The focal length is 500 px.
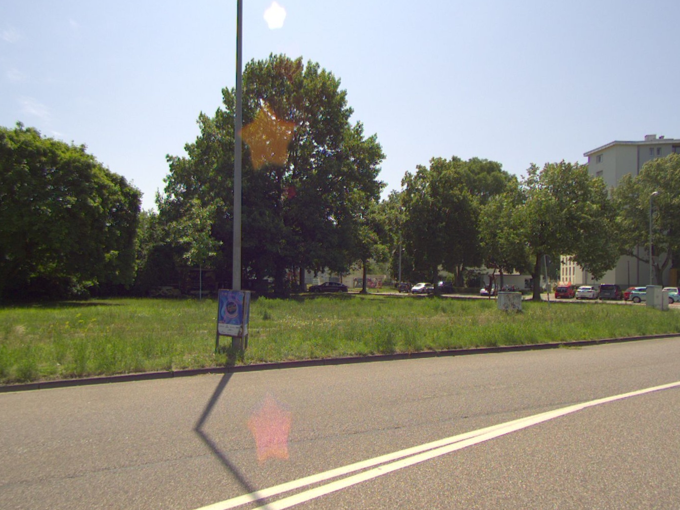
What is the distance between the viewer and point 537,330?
1451 centimetres

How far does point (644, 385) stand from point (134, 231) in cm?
3275

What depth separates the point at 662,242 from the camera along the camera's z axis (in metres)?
74.4

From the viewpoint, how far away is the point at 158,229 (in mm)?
41667

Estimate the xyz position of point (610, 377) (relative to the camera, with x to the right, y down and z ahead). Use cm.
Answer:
(431, 190, 843)

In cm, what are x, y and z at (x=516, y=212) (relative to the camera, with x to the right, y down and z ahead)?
(1395, -323, 4159)

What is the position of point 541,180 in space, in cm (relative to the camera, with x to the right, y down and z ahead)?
(1766, -632, 4652)

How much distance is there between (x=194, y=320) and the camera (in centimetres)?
1532

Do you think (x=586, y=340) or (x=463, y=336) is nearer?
(x=463, y=336)

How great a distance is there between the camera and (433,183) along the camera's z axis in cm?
5081

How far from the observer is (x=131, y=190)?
1246 inches

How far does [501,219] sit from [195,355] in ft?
129

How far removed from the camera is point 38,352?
7937 millimetres

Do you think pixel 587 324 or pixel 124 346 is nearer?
pixel 124 346

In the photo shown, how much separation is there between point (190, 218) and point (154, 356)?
3175cm

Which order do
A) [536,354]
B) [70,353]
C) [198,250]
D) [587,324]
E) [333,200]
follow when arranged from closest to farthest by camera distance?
[70,353] → [536,354] → [587,324] → [198,250] → [333,200]

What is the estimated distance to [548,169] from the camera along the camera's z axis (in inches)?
1680

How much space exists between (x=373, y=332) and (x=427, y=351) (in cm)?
133

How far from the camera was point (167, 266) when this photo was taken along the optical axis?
4211 cm

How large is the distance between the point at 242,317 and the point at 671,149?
7489 centimetres

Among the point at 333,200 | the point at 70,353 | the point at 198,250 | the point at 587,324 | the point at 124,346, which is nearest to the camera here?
the point at 70,353

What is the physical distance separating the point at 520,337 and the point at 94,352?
407 inches

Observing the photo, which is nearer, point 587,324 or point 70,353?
point 70,353
